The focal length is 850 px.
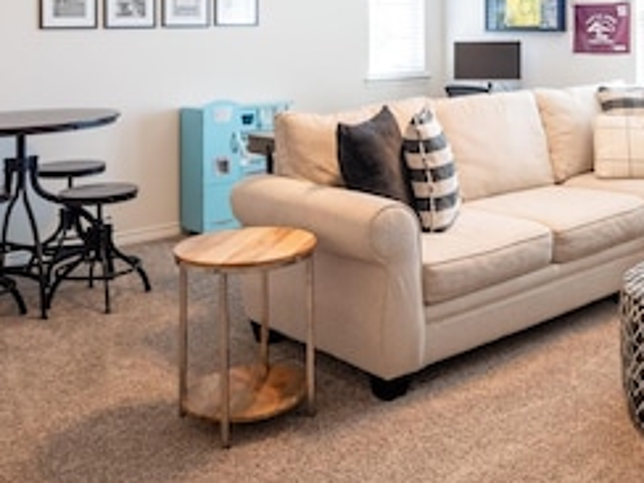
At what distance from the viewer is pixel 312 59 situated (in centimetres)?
617

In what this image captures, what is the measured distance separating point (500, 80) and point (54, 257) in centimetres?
349

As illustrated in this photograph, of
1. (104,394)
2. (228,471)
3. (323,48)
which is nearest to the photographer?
(228,471)

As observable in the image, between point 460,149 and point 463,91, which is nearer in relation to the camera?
point 460,149

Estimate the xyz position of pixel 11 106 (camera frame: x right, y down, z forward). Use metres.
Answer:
(-1.73, -0.79, 5.05)

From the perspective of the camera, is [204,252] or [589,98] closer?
[204,252]

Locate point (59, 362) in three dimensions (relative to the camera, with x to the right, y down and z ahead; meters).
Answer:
(-1.02, 0.46, 3.63)

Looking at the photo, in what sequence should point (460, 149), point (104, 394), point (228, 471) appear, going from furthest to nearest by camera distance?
point (460, 149), point (104, 394), point (228, 471)

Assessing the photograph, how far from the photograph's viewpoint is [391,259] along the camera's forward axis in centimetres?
288

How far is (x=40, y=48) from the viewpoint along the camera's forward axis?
5.10 m

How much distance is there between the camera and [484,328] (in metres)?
3.24

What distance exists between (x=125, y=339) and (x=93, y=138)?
190 cm

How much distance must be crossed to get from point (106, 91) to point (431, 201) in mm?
2779

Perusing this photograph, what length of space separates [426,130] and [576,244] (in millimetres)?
824

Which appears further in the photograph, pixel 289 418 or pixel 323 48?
pixel 323 48

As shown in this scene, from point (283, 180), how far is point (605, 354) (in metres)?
1.46

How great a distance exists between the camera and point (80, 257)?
4.71 metres

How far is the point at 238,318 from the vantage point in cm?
400

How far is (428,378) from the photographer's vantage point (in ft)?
10.5

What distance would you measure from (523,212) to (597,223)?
1.07 feet

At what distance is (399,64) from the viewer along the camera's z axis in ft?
22.2

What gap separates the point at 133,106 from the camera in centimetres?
547

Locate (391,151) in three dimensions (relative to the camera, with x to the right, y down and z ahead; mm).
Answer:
(284, -358, 3313)
